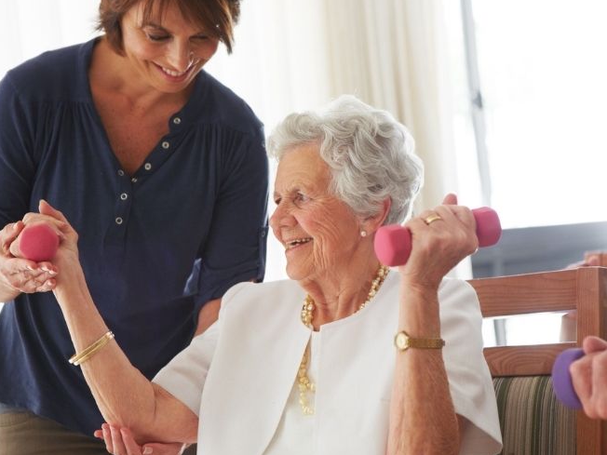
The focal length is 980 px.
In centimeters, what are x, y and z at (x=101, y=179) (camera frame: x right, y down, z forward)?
(-38, -9, 189)

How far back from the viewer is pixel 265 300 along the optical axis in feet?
5.99

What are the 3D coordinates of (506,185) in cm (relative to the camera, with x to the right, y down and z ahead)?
(104, -21, 501)

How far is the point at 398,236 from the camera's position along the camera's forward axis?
54.0 inches

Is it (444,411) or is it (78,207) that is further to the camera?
(78,207)

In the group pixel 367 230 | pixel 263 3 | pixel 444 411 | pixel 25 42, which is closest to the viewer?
pixel 444 411

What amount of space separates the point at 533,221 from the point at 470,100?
0.74 metres

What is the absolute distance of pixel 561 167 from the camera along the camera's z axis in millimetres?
5234

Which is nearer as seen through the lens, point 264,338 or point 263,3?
point 264,338

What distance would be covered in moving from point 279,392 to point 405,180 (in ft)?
1.43

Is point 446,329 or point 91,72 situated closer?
point 446,329

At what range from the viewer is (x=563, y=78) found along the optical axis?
527 cm

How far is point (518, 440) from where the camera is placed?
1.67 m

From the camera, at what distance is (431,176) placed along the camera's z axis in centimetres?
399

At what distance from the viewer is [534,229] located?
4.83 m

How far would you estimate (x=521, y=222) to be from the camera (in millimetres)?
5024

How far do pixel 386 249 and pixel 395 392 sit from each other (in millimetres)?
230

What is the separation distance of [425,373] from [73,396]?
76 cm

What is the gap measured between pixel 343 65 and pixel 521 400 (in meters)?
2.25

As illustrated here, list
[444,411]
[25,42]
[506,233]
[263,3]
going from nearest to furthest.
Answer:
[444,411] → [25,42] → [263,3] → [506,233]

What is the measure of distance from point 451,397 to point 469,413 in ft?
0.15

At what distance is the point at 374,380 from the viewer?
158 centimetres

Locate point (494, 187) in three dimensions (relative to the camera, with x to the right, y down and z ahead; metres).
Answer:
(0.97, -0.20, 4.94)
